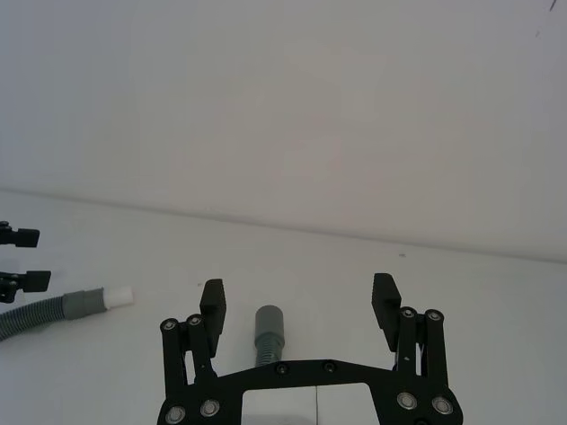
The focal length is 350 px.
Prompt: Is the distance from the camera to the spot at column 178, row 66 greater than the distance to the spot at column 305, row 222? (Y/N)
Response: N

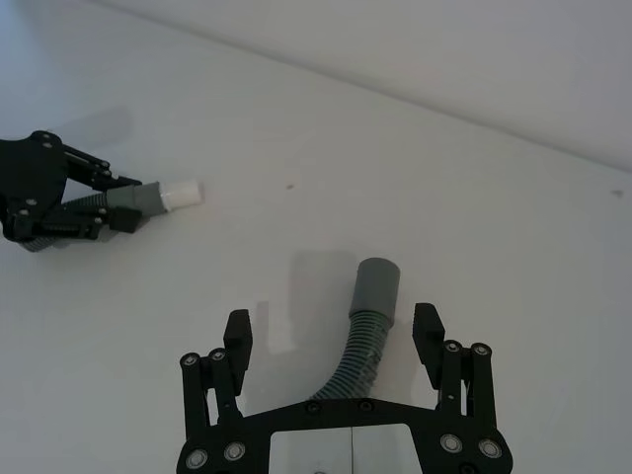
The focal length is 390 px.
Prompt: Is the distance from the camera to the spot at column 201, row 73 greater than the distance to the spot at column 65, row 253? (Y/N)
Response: Y

